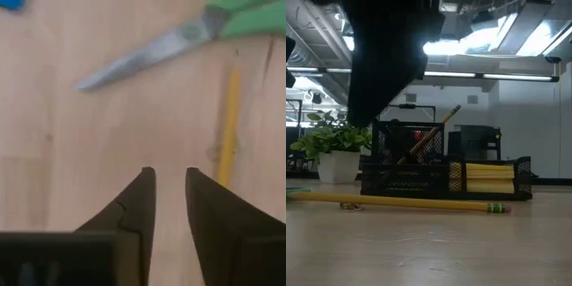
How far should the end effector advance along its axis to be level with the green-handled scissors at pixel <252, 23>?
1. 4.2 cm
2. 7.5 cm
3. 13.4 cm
2
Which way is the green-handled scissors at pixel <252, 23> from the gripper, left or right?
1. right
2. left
1
